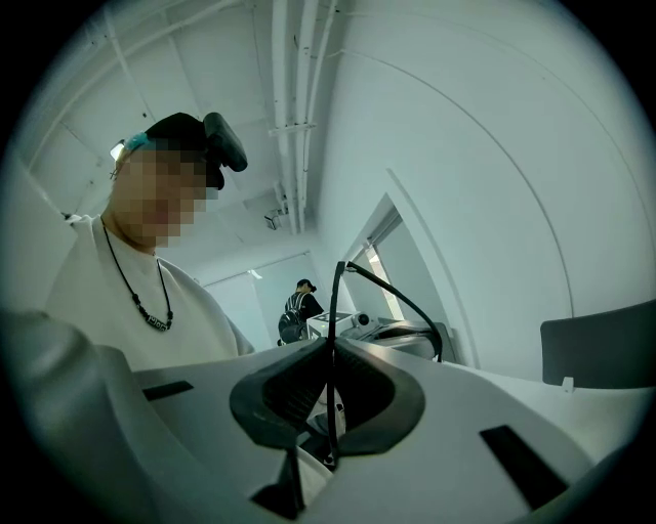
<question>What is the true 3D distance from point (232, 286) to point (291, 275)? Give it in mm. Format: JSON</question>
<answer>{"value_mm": 1031}</answer>
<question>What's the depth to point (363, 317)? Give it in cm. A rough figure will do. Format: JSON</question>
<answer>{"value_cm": 22}</answer>
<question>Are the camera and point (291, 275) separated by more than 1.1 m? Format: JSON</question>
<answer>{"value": true}</answer>
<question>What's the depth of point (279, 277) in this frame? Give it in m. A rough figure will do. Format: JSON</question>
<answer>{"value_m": 2.49}</answer>
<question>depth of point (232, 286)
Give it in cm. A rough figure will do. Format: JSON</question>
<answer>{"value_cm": 232}</answer>
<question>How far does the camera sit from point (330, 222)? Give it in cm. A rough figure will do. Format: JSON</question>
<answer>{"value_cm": 199}</answer>
